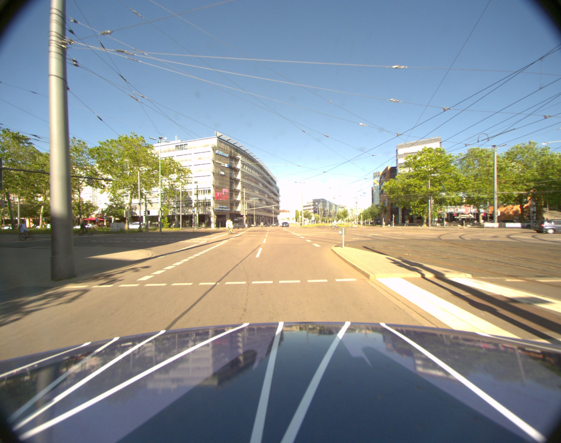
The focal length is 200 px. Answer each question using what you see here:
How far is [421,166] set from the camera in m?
49.0

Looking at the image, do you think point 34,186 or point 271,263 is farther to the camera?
point 34,186

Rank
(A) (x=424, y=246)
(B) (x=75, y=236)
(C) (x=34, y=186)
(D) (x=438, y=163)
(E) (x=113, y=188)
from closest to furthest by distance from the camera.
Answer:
(A) (x=424, y=246)
(B) (x=75, y=236)
(C) (x=34, y=186)
(E) (x=113, y=188)
(D) (x=438, y=163)

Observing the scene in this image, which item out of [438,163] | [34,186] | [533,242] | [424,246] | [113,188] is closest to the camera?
[424,246]

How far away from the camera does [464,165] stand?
161ft

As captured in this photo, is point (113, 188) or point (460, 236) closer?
point (460, 236)

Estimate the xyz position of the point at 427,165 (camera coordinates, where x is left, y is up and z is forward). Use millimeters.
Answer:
(-36275, 14589, 49107)

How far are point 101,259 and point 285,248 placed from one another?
370 inches

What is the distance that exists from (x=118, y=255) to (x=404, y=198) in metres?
59.3

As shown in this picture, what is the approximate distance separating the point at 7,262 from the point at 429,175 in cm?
6745

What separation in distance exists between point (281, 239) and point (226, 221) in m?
45.6

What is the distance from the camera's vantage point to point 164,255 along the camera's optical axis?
10712 millimetres

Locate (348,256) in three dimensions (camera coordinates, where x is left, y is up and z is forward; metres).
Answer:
(-2.77, -1.36, 8.11)

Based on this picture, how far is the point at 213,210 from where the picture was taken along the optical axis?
52.8 m

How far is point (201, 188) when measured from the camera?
53.8m

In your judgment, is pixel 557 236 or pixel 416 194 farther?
pixel 416 194

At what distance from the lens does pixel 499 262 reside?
7236mm

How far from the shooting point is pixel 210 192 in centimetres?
5355

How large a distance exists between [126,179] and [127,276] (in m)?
40.5

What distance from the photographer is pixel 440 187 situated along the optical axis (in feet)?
147

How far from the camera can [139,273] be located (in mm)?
7017

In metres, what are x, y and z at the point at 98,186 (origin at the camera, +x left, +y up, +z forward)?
(26.97, 5.48, 29.02)

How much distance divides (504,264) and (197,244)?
55.0 feet
